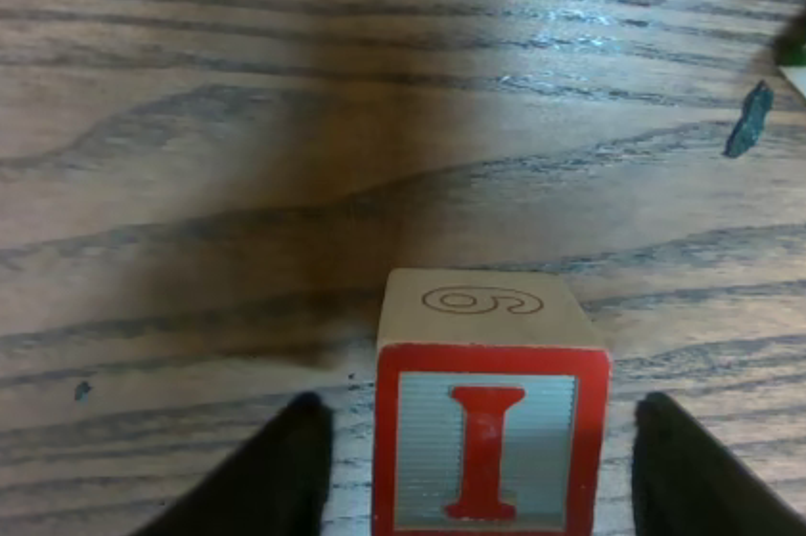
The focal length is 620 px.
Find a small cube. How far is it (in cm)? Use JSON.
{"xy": [494, 362], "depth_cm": 7.7}
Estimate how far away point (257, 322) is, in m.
0.11
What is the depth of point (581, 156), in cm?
10.4
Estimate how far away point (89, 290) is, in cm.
10.3
